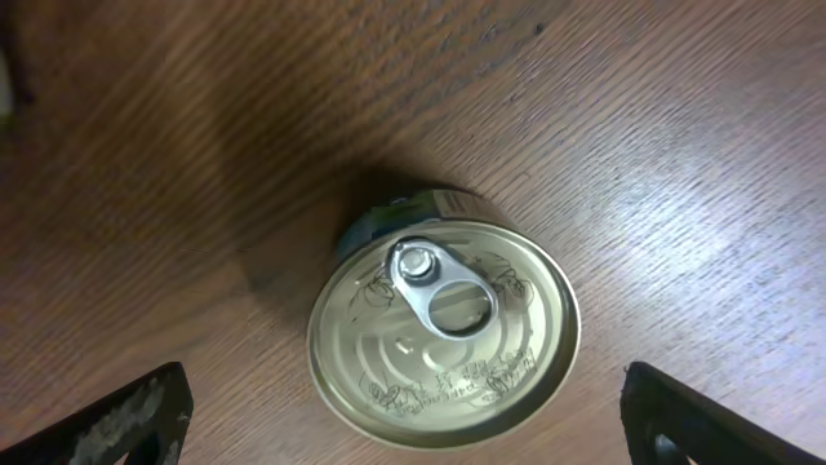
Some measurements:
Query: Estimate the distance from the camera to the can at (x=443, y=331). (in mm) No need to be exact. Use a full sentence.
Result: In this image, the depth of the can at (x=443, y=331) is roughly 117mm.
